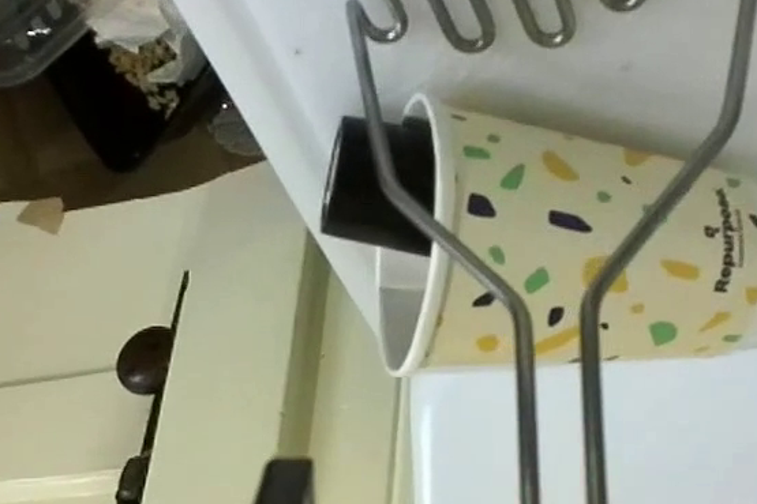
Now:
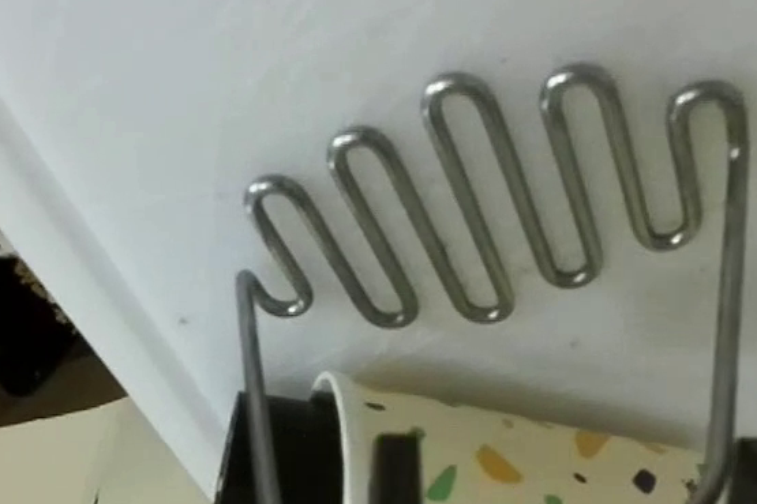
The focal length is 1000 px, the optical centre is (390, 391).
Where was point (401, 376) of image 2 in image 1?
[480, 100]
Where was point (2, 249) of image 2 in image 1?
[100, 36]
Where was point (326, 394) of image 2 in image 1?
[416, 117]
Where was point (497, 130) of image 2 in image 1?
out of view
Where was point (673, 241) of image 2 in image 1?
out of view
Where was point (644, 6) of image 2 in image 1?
out of view
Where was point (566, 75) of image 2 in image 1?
out of view
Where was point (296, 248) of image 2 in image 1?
out of view
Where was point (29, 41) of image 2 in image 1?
out of view
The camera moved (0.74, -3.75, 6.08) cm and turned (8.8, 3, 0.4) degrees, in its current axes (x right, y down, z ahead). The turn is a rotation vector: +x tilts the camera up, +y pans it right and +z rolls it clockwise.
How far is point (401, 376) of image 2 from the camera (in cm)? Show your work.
Match in image 1: (480, 100)
Lens distortion: small
Without the rotation = (480, 100) rotated by (-8.8, -3, -0.4) degrees = (424, 261)
Disparity in y = 261 - 376 = -115 px
Pixels from centre = 261 - 391 = -130 px
Depth = (focal length · move down - pixels from centre · move ahead) / disparity = (1000 · (-3.75) - (-130) · 6.08) / (-115) = (-3750 - (-790.4)) / (-115) = -2959.6 / (-115) = 25.7 cm
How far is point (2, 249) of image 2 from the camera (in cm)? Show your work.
Match in image 1: (100, 36)
Lens distortion: small
Without the rotation = (100, 36) rotated by (-8.8, -3, -0.4) degrees = (54, 199)
Disparity in x = 54 - 2 = 52 px
Pixels from centre = 54 - 390 = -336 px
Depth = (focal length · move right - pixels from centre · move ahead) / disparity = (1000 · 0.74 - (-336) · 6.08) / 52 = (740 - (-2042.88)) / 52 = 2782.88 / 52 = 53.5 cm
